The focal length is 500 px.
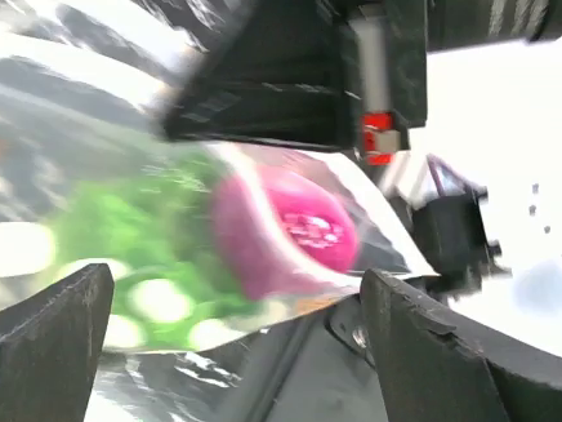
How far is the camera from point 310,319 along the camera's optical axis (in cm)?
48.8

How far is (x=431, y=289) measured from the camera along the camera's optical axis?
45.7 centimetres

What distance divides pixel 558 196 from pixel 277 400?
0.919 ft

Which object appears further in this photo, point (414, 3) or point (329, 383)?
point (329, 383)

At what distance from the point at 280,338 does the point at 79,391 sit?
0.356 metres

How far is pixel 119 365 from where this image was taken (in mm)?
380

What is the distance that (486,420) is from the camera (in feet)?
0.250

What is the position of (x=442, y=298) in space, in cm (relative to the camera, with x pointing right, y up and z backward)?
(14.2, -7.7, -45.3)

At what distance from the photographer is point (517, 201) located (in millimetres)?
412

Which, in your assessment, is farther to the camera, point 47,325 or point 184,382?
point 184,382

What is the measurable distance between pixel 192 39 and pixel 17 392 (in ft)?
1.629

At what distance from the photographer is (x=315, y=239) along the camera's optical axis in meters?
0.239

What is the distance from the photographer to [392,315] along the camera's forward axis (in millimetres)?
121

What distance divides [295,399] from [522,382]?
1.336ft

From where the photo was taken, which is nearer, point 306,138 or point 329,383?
point 306,138

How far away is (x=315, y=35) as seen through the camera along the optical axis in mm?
160

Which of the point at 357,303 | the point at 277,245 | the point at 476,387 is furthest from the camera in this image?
the point at 357,303

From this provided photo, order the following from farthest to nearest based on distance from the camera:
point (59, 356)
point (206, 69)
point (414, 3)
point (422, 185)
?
point (422, 185), point (206, 69), point (414, 3), point (59, 356)

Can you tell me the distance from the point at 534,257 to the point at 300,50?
32.2 centimetres

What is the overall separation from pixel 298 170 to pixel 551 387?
0.570 ft

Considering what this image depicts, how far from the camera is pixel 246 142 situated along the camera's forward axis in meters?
0.193

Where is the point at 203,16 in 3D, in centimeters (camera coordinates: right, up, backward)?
(-8.6, 21.5, -55.0)

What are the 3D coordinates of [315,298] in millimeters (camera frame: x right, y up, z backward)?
(16, -43, -246)
